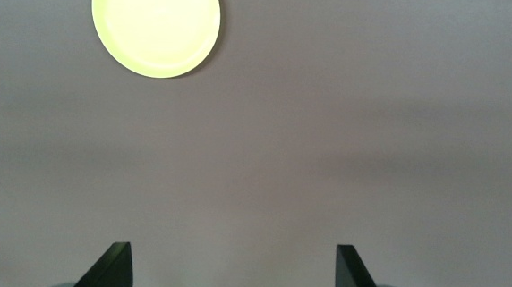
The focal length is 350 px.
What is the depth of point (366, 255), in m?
0.646
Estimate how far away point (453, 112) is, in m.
0.560
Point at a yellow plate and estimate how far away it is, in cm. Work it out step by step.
Pixel: (156, 10)
Opposite edges: (92, 10), (219, 10)
Apparent span = 219 - 92 = 127 px
Actual span ~ 18.5 cm
Distance = focal length * actual span / apparent span = 350 * 18.5 / 127 = 51.0 cm
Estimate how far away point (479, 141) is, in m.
0.575
